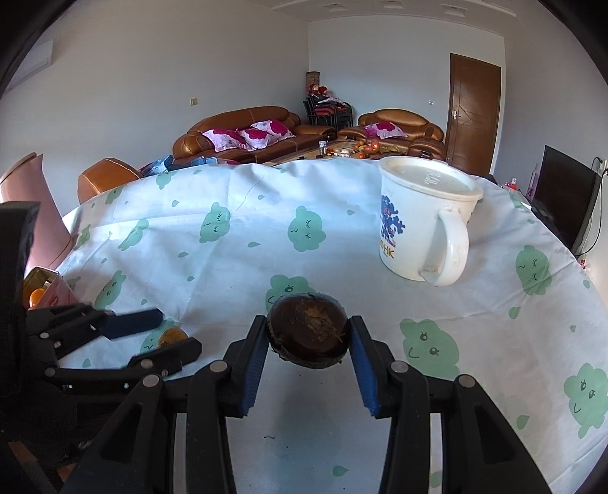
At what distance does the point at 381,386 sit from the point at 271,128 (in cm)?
306.5

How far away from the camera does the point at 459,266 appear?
141 mm

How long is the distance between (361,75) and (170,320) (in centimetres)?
443.5

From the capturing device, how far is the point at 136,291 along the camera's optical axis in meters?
0.20

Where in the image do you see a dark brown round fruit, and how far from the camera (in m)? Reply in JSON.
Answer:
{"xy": [307, 338], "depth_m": 0.101}

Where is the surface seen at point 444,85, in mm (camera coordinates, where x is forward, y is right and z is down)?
(2411, 2188, -2806)

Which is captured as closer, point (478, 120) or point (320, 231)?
point (320, 231)

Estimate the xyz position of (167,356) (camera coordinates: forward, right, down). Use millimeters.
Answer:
(111, -82, 56)

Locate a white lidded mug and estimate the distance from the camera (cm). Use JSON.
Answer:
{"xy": [422, 224], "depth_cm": 16.4}

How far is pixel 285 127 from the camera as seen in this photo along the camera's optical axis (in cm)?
276.7

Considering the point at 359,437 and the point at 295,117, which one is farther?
the point at 295,117

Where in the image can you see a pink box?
(45, 288)

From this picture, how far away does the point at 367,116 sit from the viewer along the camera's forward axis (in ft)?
10.24

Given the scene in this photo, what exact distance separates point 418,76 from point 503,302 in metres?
4.18

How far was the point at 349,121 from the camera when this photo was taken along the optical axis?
11.456ft

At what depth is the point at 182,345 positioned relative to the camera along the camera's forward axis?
0.411ft

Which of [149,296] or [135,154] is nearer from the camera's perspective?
[149,296]

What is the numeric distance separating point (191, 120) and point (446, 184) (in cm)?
299.9

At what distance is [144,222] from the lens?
0.30 meters

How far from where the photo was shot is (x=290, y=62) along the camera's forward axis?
9.692ft
